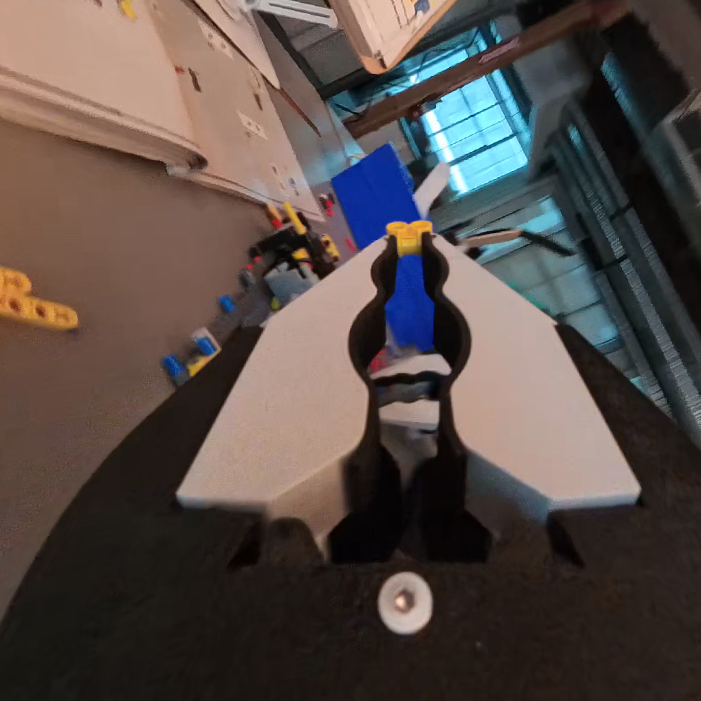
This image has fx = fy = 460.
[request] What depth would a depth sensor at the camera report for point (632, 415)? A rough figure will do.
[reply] 3 inches
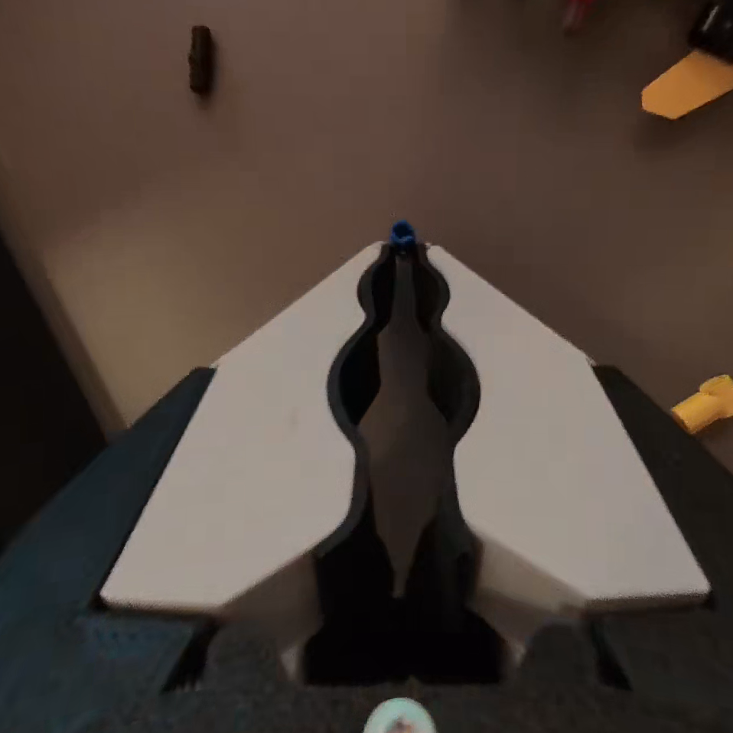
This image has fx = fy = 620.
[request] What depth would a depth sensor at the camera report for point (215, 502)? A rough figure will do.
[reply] 3 inches
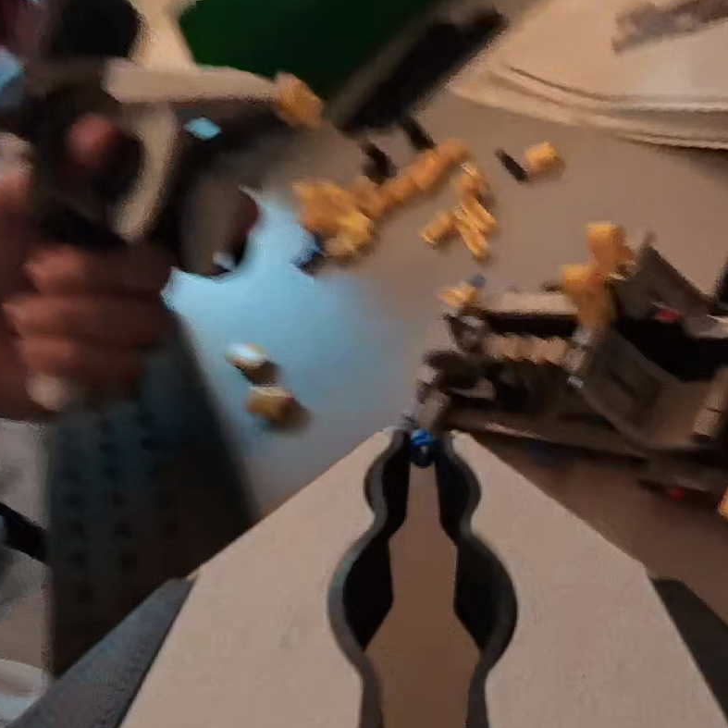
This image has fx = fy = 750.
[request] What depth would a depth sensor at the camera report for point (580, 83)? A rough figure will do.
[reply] 16 inches
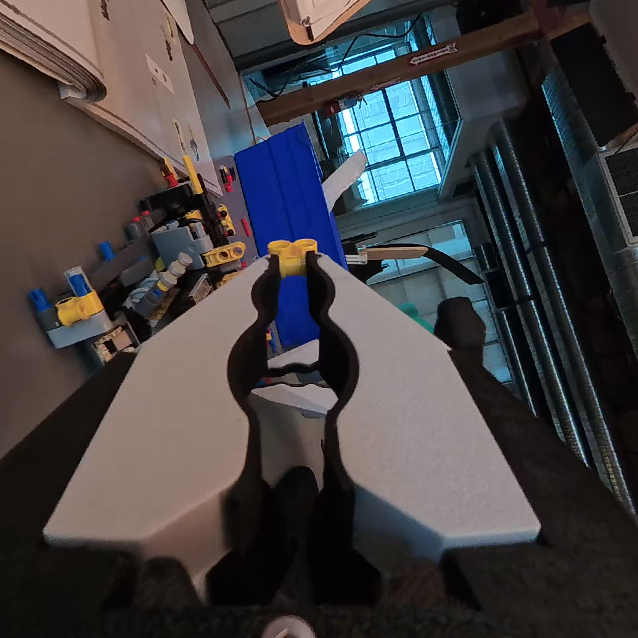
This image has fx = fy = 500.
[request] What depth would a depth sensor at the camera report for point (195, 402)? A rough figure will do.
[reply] 3 inches
